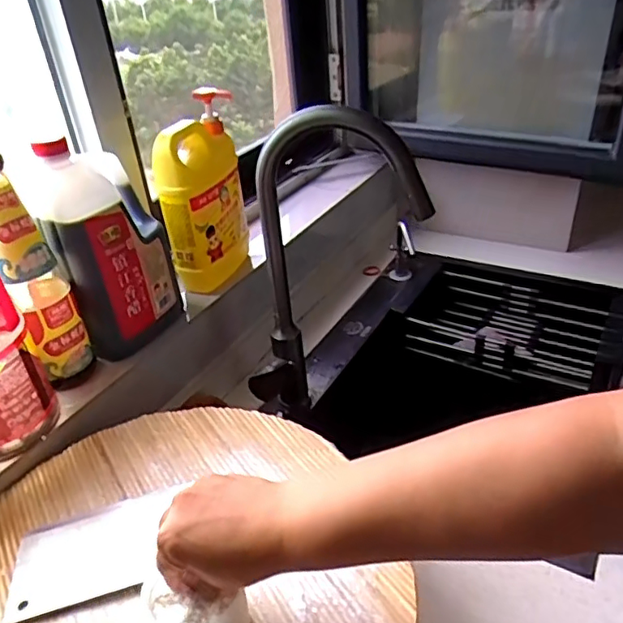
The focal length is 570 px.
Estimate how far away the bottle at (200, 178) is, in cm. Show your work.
Opposite edges: (192, 91), (217, 289)
Real size ≈ 28.9 cm
Apparent size = sqrt((217 - 192)^2 + (289 - 91)^2) = 200 px
Distance = focal length * real size / apparent size = 570 * 28.9 / 200 = 82.4 cm
